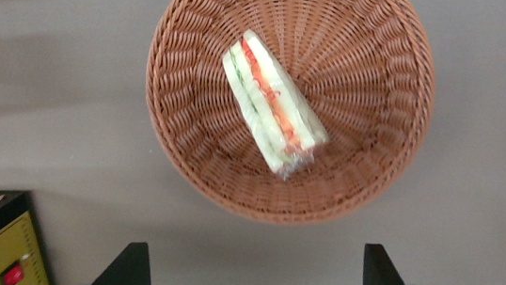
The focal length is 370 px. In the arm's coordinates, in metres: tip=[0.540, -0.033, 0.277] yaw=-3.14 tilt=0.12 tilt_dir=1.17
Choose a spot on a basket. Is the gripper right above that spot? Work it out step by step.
Basket: pixel (333, 18)
Spot straight below the gripper: (279, 144)
Offset right in the picture ~ 0.052 m
Offset up in the picture ~ 0.106 m
Picture right, in the arm's axes = (cos(yaw), sin(yaw)) = (cos(-3.14), sin(-3.14)) = (-1.000, -0.002)
Picture up, in the arm's axes = (-sin(yaw), cos(yaw)) = (0.002, -1.000)
Move = offset right * picture right + offset up * picture up = 0.052 * (-1.000, -0.002) + 0.106 * (0.002, -1.000) = (-0.052, -0.106) m
Target = tip + move = (0.540, -0.033) + (-0.052, -0.106) = (0.488, -0.139) m
Length of the move = sqrt((-0.052)**2 + (-0.106)**2) = 0.118 m
Lined up (within 0.02 m)? 0.118 >= 0.02, so no
